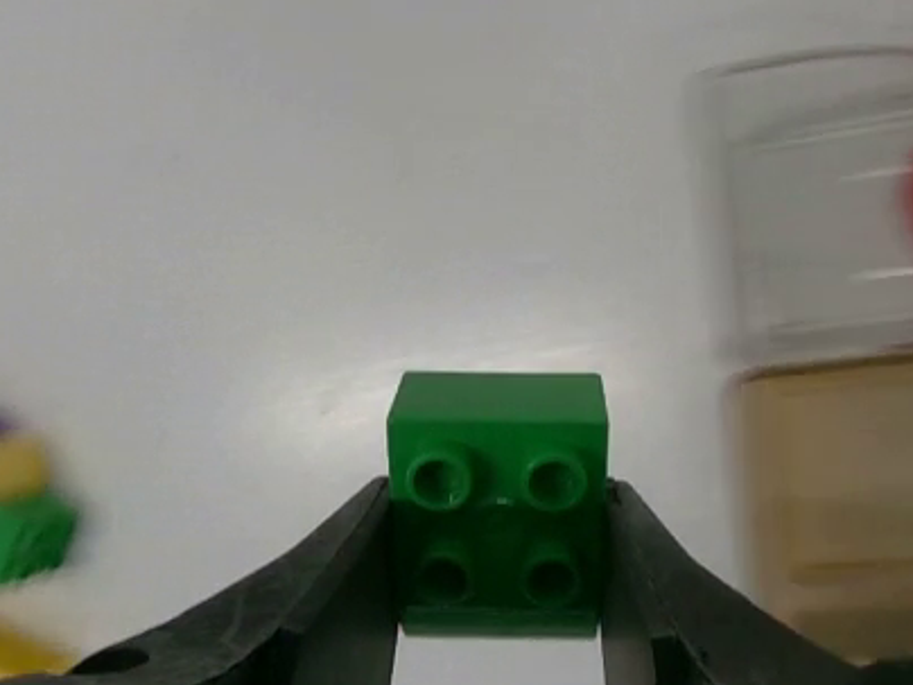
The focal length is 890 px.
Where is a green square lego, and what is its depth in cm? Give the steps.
Position in the image: (25, 534)
Opposite edges: (14, 501), (27, 575)
Size in the image = √((27 - 14)² + (575 - 501)²) = 75 px
Actual size ≈ 3.0 cm
Depth = focal length × actual size / size in the image = 890 × 3.0 / 75 = 35.6 cm
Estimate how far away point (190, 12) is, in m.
0.35
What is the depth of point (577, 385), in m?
0.14
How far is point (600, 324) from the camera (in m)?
0.31
